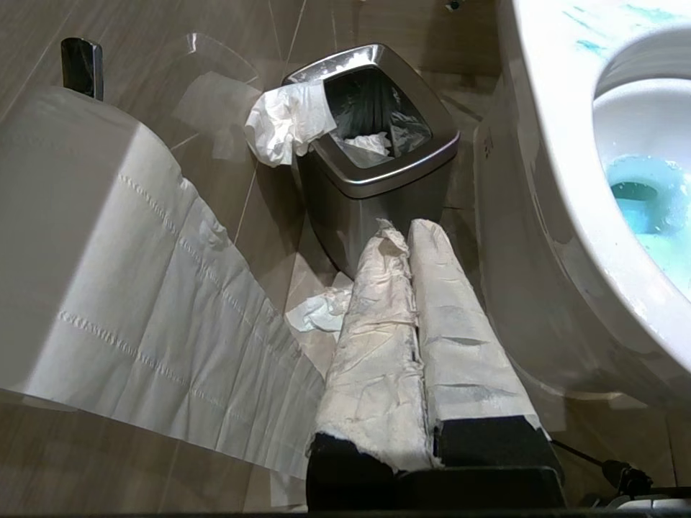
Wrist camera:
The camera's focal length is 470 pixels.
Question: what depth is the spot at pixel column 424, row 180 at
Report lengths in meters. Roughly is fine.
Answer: 0.59 m.

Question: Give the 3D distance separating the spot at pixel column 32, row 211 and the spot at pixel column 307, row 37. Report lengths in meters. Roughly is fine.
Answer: 0.74 m.

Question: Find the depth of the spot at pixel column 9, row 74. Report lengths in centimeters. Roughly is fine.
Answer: 23 cm.

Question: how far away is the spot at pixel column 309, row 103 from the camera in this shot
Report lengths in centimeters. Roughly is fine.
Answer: 58 cm.

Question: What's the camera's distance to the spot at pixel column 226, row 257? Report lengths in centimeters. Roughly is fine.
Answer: 25 cm.

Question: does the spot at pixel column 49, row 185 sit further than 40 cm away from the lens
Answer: No.

